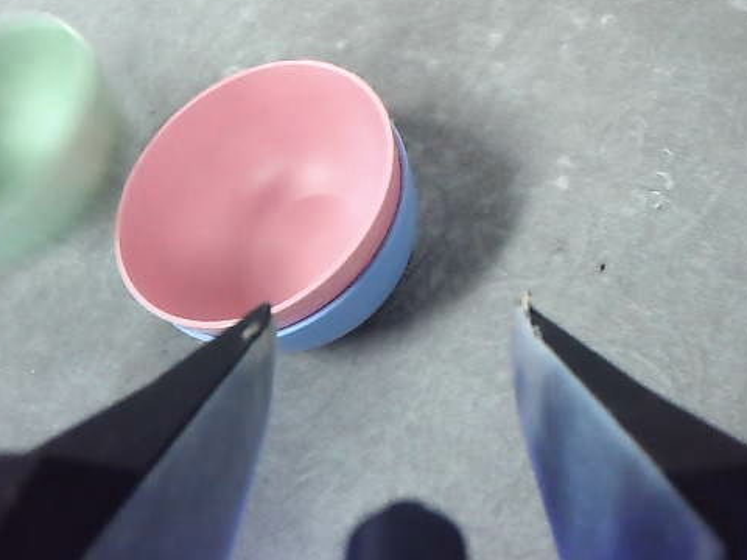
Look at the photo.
### How far left/right must the TCP travel to sit in line with the green bowl at (0, 142)? Reply in plain English.
Just about 0.247 m left.

### What side-to-side motion aligns the claw with the blue bowl at (363, 297)? Reply in plain English.
From here, 0.014 m left.

